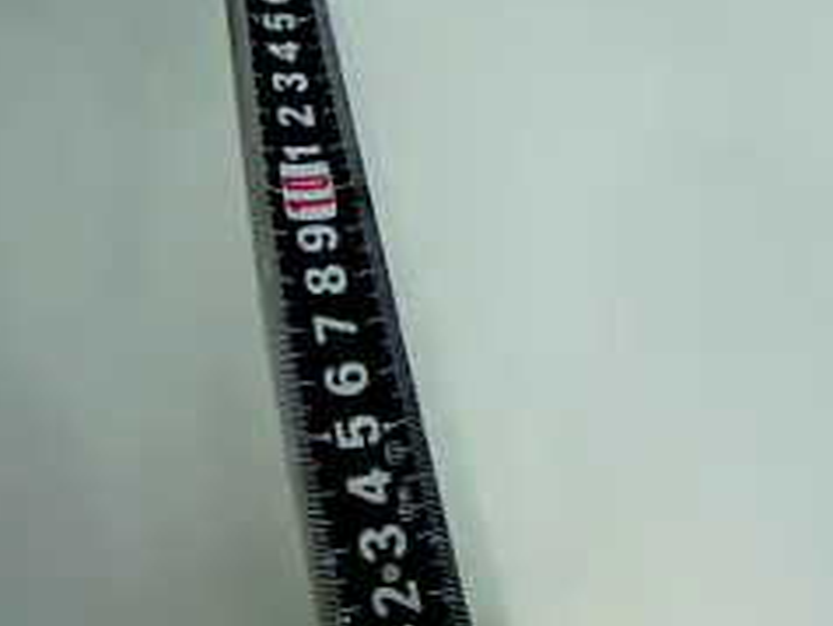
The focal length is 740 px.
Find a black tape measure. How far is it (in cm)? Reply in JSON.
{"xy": [386, 568], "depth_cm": 11.9}
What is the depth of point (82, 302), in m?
0.154
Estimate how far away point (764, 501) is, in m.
0.133
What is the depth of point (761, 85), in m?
0.163
